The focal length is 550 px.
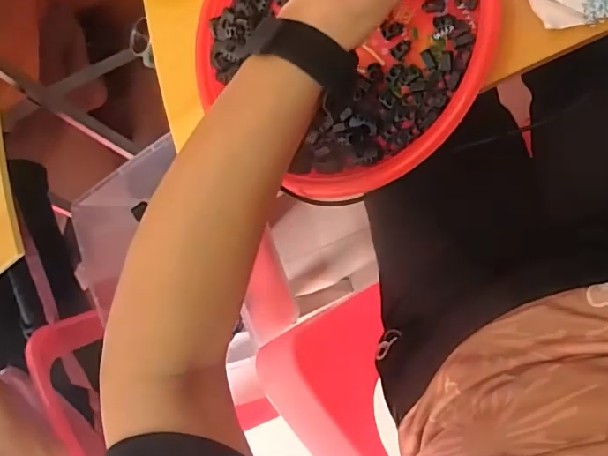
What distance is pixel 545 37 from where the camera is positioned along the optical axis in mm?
313

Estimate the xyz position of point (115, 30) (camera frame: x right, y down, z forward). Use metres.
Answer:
(-0.488, -0.441, 1.213)

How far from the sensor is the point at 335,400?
448 millimetres

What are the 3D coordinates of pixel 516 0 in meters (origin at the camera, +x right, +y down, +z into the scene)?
(0.138, -0.156, 0.330)

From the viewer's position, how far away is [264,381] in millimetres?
460

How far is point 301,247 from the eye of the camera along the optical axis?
3.222 ft

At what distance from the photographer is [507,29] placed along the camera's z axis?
33.6 cm

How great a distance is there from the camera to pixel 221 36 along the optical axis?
1.348ft

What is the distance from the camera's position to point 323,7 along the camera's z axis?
267 millimetres

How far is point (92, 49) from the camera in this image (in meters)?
1.20

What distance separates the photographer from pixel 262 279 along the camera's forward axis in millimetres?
763

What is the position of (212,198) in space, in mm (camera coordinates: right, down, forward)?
(-43, -12, 250)
